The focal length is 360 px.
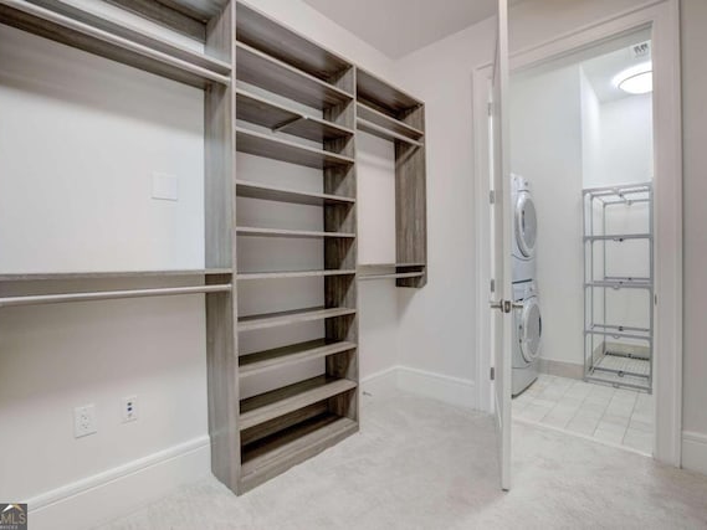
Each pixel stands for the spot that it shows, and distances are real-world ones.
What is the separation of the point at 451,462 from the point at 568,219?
2.61 m

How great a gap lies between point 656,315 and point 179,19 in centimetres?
277

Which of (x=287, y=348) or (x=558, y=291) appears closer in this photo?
(x=287, y=348)

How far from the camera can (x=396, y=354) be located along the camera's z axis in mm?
2990

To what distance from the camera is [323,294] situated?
7.82ft

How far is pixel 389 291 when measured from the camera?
2929 mm

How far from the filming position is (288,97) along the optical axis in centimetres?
213

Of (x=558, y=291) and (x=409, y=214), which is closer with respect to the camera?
(x=409, y=214)

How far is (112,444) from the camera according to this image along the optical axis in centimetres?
149

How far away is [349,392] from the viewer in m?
2.22

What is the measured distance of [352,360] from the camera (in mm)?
2206

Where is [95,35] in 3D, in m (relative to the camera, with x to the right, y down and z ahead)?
(-0.89, -0.79, 1.21)

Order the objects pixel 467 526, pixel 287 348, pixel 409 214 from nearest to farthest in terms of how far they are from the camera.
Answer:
pixel 467 526
pixel 287 348
pixel 409 214

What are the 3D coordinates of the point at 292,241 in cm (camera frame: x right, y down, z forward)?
(-38, -15, 222)

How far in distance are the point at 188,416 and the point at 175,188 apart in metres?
1.10

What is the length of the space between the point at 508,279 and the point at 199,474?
5.68ft

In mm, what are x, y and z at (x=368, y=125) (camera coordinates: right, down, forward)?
(97, -923, 2388)

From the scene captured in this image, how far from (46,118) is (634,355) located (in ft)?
16.8

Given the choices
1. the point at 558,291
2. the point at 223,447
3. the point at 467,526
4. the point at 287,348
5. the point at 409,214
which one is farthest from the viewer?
the point at 558,291

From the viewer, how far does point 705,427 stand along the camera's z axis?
1786 mm

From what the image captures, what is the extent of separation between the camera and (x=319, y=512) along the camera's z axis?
4.92 ft

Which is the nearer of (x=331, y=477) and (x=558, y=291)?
(x=331, y=477)

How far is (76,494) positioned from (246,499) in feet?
2.15
